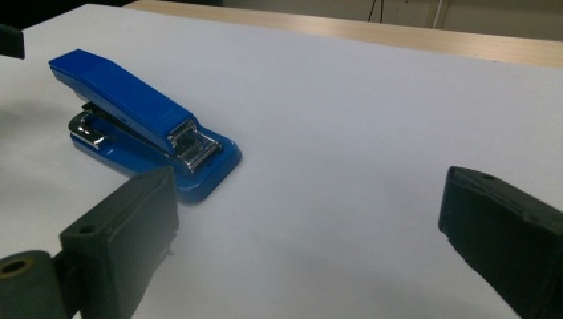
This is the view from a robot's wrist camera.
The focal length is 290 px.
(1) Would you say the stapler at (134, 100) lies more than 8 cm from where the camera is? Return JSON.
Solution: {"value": true}
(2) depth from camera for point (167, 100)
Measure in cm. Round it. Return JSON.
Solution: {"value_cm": 17}
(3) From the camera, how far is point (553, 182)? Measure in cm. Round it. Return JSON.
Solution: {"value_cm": 15}
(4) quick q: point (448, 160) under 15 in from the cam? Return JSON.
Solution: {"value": true}
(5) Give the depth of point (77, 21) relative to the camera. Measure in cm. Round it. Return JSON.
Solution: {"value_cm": 42}
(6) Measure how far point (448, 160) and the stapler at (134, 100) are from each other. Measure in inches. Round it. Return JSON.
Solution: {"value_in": 7}
